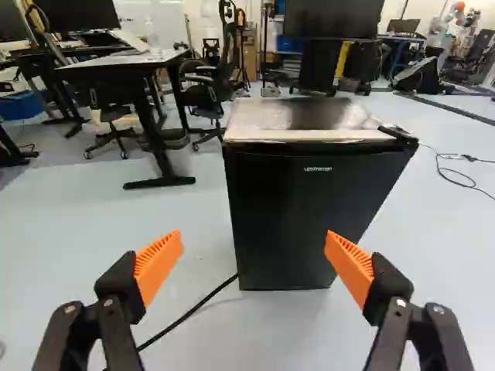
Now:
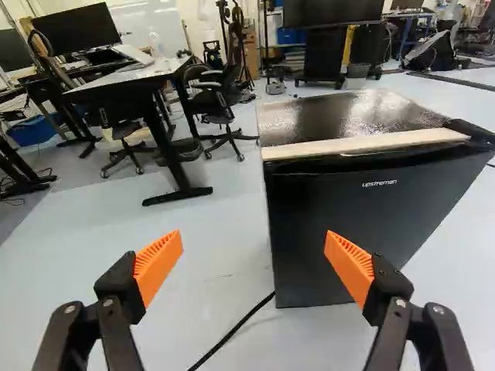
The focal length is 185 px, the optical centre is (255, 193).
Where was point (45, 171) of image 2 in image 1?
[27, 147]
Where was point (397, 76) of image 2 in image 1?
[384, 95]
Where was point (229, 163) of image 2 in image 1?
[215, 157]
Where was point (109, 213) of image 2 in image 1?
[88, 193]
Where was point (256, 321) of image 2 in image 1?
[219, 301]
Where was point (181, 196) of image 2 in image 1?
[163, 183]
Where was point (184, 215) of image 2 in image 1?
[164, 201]
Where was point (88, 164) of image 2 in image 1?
[72, 144]
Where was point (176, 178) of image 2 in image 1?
[160, 165]
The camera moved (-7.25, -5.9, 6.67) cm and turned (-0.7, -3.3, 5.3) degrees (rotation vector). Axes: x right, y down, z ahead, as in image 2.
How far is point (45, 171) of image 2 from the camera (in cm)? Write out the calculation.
Same point in image 1: (27, 147)
Lens distortion: too large to triangulate
Depth by eye ≈ 205.3 cm
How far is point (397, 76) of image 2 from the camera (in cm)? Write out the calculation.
Same point in image 1: (384, 95)
Lens distortion: small
Corrected for the turn = (384, 95) rotated by (0.7, 3.3, -5.3) degrees = (391, 75)
Parallax in x = 391 − 397 = -6 px, too small to triangulate
Depth by eye ≈ 374.7 cm
